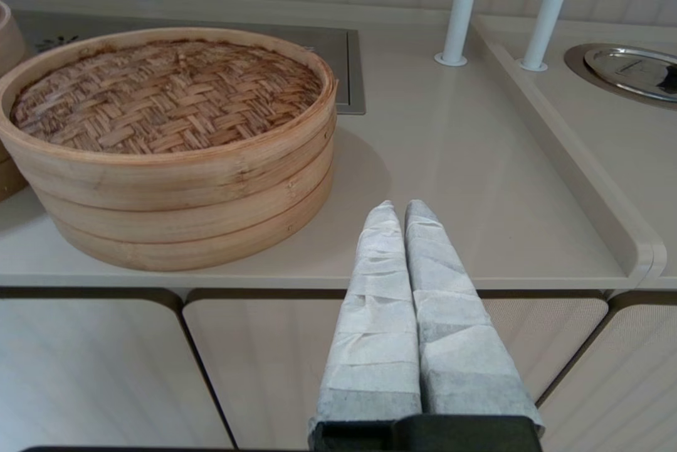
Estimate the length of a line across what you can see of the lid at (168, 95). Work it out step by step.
Real size ≈ 24.5 cm
Edges: (12, 107), (320, 85)
Size in pixels = √((320 - 12)² + (107 - 85)²) = 309 px
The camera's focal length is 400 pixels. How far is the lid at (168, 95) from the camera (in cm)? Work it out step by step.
Distance from the camera = focal length · real size / size in pixels = 400 · 24.5 / 309 = 31.7 cm
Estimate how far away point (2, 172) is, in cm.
35.9
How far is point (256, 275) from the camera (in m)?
0.320
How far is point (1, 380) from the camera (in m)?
0.385
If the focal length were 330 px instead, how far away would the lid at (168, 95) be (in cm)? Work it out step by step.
Distance from the camera = focal length · real size / size in pixels = 330 · 24.5 / 309 = 26.2 cm
